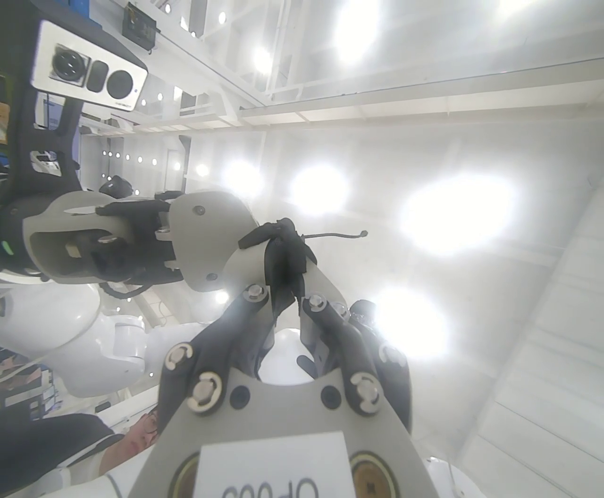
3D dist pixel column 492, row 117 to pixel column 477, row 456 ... 6.28 meters.
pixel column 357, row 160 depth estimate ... 4.51 meters.
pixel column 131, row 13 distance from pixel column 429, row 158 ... 5.91 meters.
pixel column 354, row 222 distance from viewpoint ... 4.75 meters.
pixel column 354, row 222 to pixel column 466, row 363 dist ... 3.55 meters.
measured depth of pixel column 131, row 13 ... 3.67 meters.
